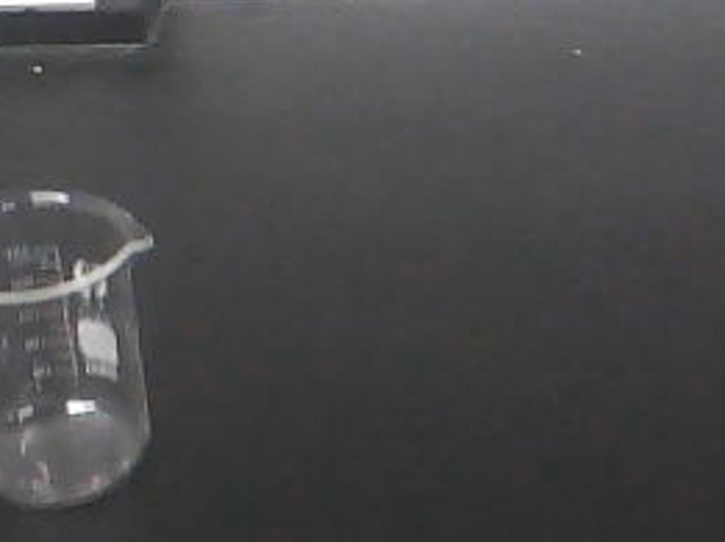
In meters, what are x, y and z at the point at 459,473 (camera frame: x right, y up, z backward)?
(0.035, -0.074, -0.496)

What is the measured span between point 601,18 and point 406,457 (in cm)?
47.9

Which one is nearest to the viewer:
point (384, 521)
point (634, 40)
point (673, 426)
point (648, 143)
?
point (384, 521)

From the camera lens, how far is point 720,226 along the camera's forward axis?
65.4 centimetres

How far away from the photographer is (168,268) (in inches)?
24.90

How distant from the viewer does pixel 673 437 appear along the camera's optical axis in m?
0.51

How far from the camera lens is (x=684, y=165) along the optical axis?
0.71 m

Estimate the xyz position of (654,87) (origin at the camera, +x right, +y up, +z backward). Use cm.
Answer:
(17.0, 10.7, -80.1)

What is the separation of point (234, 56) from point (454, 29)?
5.68 inches

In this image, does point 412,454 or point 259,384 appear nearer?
point 412,454

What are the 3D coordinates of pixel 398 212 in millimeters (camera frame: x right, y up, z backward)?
(18, 29, -674)

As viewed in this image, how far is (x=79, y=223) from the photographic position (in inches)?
19.48

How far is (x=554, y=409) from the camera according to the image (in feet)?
1.73

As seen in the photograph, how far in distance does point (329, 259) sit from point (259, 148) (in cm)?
13.3

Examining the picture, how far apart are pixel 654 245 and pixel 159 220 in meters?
0.24

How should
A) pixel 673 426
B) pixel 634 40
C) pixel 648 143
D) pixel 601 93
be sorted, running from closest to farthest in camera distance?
pixel 673 426, pixel 648 143, pixel 601 93, pixel 634 40

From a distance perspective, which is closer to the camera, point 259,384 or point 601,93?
point 259,384

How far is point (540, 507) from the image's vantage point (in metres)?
0.48

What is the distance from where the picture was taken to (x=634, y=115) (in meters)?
0.77

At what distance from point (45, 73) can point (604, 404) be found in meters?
0.46

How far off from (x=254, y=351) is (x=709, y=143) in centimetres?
30.0

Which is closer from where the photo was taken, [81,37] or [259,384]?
[259,384]

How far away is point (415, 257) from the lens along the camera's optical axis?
63.5cm
